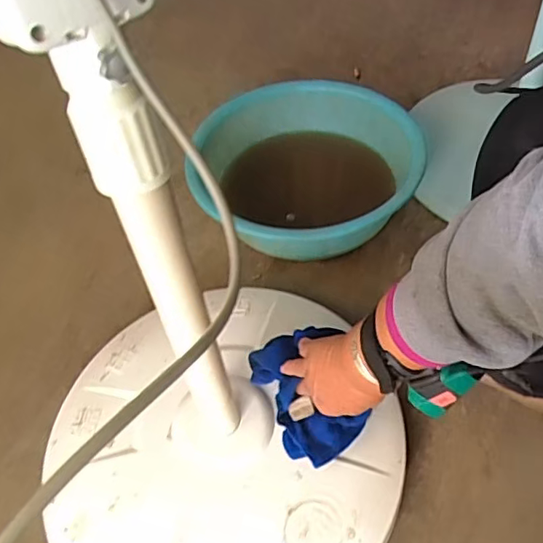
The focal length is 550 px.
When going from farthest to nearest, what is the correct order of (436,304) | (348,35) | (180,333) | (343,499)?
1. (348,35)
2. (343,499)
3. (180,333)
4. (436,304)

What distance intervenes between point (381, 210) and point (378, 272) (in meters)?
0.128

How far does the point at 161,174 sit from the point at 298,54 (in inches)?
39.39

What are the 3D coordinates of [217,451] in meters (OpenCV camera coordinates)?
(-0.062, 0.206, 0.660)

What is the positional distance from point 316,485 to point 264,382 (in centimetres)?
12.9

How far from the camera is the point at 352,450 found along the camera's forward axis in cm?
65.4

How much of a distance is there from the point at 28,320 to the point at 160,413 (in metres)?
0.319

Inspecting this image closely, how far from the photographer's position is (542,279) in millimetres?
291

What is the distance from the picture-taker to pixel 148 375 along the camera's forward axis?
0.738 meters

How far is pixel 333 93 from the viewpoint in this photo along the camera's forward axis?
3.166 ft

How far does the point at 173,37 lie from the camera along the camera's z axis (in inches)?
49.49

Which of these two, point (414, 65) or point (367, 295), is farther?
point (414, 65)

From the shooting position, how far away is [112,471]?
2.180ft

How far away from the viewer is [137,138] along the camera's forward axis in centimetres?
34.3

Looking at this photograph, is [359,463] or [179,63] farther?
[179,63]

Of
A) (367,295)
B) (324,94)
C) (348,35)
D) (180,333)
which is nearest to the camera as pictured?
(180,333)

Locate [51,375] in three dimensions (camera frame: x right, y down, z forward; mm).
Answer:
(-312, 146, 819)

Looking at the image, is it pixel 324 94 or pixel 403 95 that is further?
pixel 403 95

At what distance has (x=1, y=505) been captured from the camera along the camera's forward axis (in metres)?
0.712

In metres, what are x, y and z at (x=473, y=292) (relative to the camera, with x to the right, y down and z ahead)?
(0.126, 0.013, 0.340)

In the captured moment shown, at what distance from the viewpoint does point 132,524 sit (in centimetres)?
62.7

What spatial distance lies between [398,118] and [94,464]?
2.267ft

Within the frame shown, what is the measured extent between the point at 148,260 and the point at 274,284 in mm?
447
